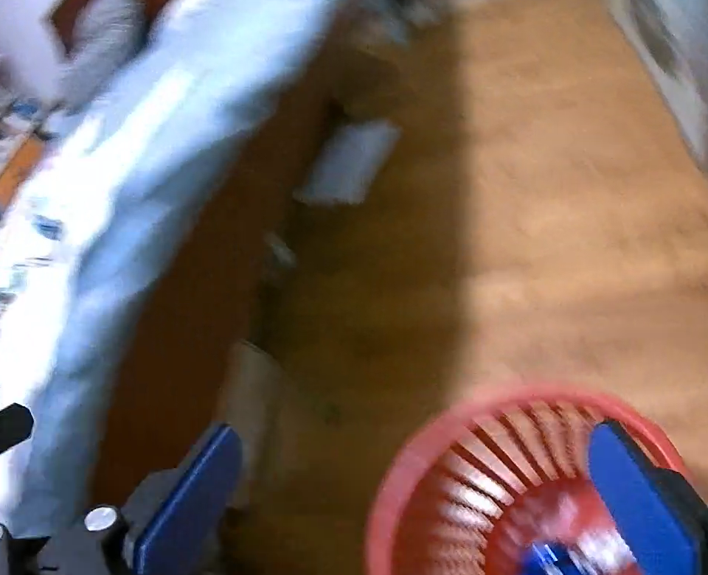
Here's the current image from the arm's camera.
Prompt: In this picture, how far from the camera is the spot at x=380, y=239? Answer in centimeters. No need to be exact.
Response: 90 centimetres

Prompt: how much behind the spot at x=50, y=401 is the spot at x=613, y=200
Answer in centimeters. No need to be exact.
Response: 39 centimetres

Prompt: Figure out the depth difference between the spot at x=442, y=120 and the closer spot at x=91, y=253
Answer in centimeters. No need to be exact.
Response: 66 centimetres

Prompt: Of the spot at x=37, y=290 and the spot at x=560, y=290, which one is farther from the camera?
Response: The spot at x=560, y=290

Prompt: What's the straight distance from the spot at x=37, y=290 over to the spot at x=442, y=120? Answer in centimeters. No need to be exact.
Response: 93 centimetres

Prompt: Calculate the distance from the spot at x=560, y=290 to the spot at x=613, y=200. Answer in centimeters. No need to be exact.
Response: 20 centimetres

